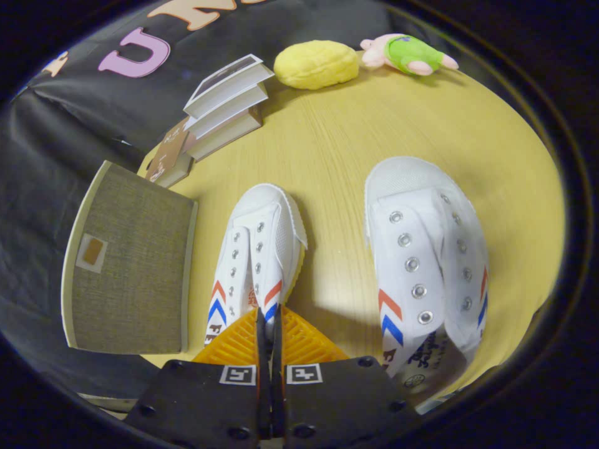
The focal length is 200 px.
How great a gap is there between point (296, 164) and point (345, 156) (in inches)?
2.57

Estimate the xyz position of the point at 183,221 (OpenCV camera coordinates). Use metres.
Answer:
(-0.179, -0.007, 0.281)

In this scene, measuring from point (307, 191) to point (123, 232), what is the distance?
0.763 ft

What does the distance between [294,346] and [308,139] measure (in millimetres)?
273

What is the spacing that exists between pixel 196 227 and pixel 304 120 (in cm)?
26.4

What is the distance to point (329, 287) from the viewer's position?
18.3 cm

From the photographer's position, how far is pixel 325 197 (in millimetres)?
222

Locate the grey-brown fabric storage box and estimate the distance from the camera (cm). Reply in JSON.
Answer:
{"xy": [129, 268], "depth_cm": 17.6}

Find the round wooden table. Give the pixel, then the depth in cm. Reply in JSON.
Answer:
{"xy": [340, 143], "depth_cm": 23.7}

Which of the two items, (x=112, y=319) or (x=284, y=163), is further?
(x=284, y=163)

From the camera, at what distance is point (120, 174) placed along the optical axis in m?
0.18

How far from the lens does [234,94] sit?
0.895 feet

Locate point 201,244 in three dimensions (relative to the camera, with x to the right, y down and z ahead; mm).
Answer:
(-146, 33, 279)

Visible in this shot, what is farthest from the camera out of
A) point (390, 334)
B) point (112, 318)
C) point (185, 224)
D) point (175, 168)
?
point (175, 168)

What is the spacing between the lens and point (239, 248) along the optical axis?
16.9 cm

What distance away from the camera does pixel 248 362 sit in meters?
0.07

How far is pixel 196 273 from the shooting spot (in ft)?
0.85

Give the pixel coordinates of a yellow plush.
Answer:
(317, 63)

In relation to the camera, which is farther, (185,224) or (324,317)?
(185,224)

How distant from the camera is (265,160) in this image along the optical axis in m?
0.29
